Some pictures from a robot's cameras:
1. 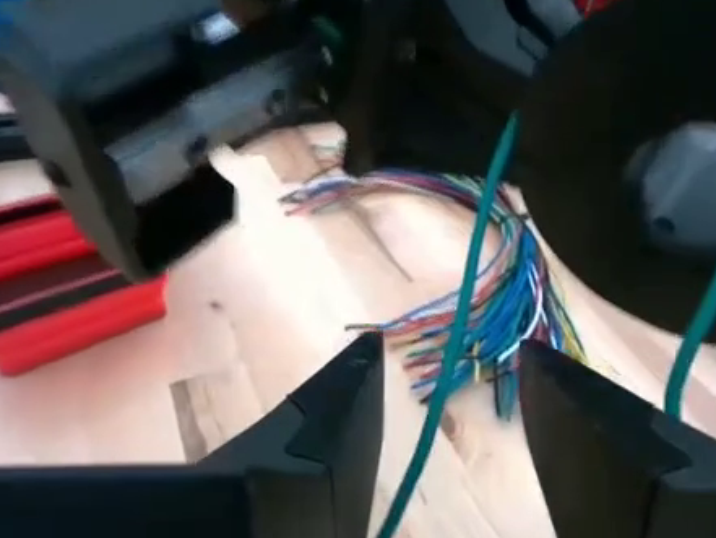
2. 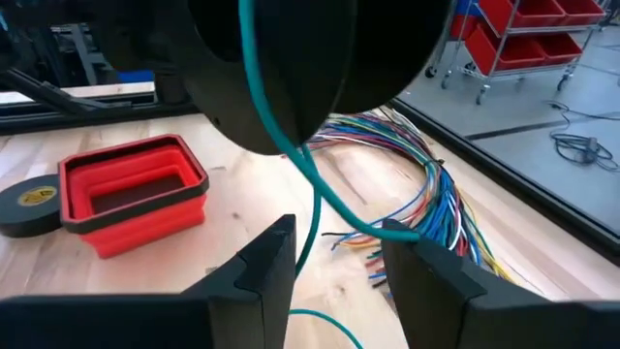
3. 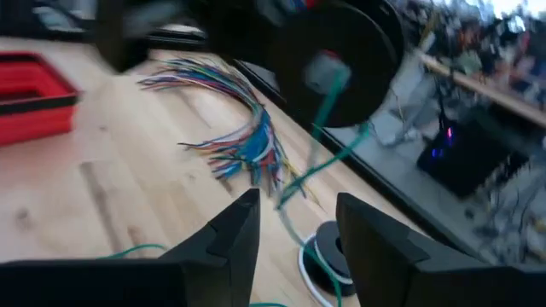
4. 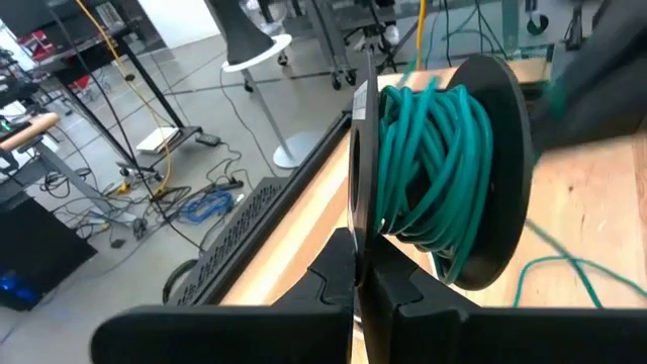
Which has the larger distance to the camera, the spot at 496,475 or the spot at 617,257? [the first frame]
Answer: The spot at 496,475 is the more distant one.
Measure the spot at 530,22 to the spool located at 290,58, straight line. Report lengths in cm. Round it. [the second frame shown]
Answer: approx 317 cm
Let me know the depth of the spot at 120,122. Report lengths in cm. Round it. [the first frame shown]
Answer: 9 cm or so.
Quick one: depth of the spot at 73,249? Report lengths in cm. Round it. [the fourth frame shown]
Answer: About 194 cm.
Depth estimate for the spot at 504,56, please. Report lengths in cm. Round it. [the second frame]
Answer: Roughly 262 cm.
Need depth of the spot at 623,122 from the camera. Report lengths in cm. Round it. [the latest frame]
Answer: About 11 cm.
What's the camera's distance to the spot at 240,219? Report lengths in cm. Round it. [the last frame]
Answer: Estimated at 77 cm.
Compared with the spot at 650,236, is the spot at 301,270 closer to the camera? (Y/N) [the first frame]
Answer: N.
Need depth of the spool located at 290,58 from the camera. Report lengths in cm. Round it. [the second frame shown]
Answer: I'd estimate 6 cm.
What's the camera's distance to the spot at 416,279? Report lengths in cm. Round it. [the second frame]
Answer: 8 cm.
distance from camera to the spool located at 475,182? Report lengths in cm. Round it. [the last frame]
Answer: Looks like 9 cm.
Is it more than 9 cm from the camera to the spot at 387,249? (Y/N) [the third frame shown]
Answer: N.
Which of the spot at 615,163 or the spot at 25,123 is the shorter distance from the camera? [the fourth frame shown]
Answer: The spot at 615,163 is in front.
